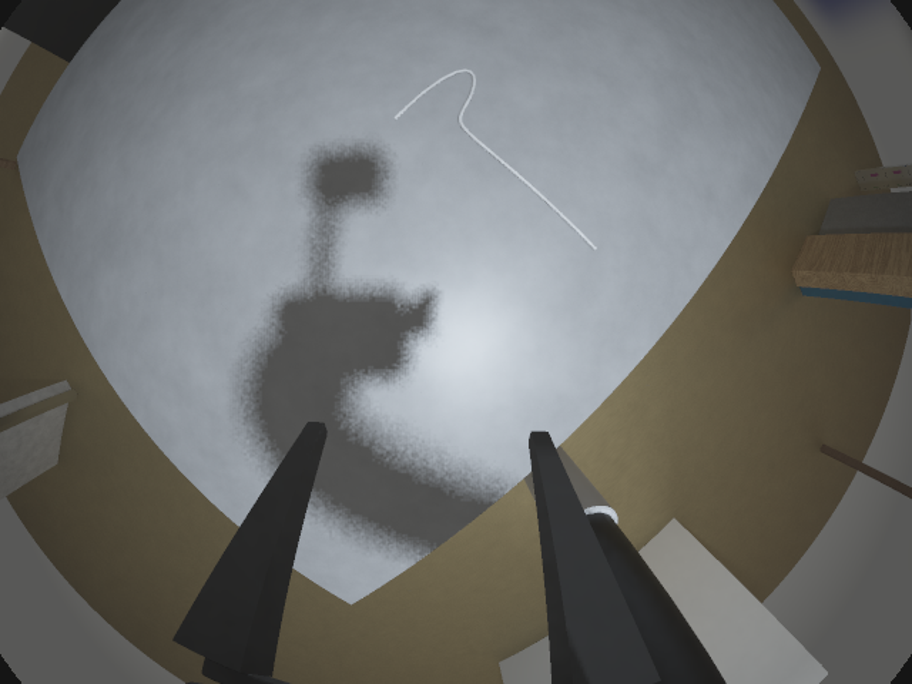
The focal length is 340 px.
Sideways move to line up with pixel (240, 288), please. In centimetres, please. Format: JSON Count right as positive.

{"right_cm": -22.6}

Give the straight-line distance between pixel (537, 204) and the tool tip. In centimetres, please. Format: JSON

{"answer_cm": 29.3}

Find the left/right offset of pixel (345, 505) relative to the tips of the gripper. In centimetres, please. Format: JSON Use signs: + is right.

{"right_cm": -12.4}

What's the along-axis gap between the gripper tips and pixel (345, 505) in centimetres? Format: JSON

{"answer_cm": 10.4}

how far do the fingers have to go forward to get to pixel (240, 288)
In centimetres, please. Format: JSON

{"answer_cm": 20.9}

